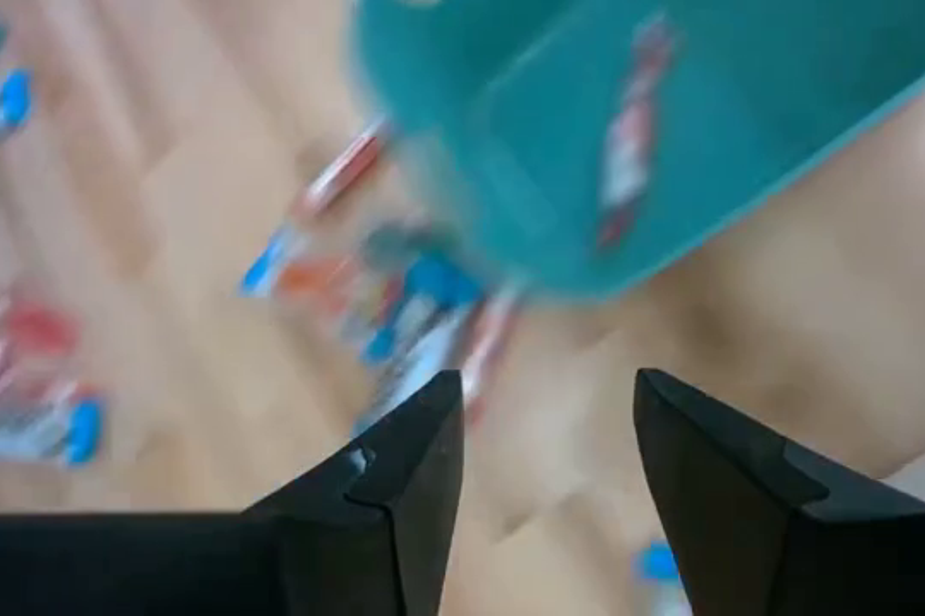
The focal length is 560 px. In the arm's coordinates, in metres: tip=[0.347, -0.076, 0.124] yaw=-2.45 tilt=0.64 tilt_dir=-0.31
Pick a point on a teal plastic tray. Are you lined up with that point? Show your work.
Teal plastic tray: pixel (497, 74)
Where the gripper would land if lowered straight down: (654, 396)
Error right in the image ≈ -0.061 m
Error up in the image ≈ 0.143 m
Image right, in the arm's axes = (cos(yaw), sin(yaw)) = (cos(-2.45), sin(-2.45)) = (-0.770, -0.638)
Image up, in the arm's axes = (-sin(yaw), cos(yaw)) = (0.638, -0.770)
Move = error right × image right + error up × image up = -0.061 × (-0.770, -0.638) + 0.143 × (0.638, -0.770) = (0.138, -0.071) m
Goal = tip + move = (0.347, -0.076) + (0.138, -0.071) = (0.485, -0.147) m
Length of the move = √(0.138² + (-0.071)²) = 0.155 m
Lined up (within 0.02 m)? 0.155 ≥ 0.02, so no
